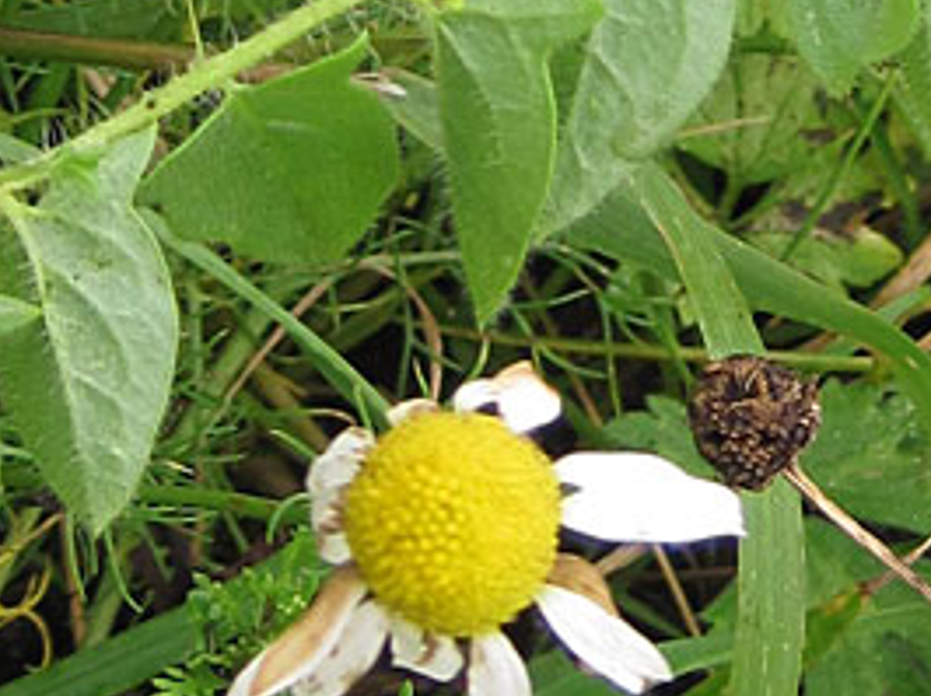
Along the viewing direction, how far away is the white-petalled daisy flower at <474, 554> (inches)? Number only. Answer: 7.1
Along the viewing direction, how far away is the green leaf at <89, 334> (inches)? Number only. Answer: 6.7
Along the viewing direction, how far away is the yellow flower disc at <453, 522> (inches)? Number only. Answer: 7.1
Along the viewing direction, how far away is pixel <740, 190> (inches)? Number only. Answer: 9.3
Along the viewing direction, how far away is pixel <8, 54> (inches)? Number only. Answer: 8.4
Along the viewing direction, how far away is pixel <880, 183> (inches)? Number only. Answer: 9.4
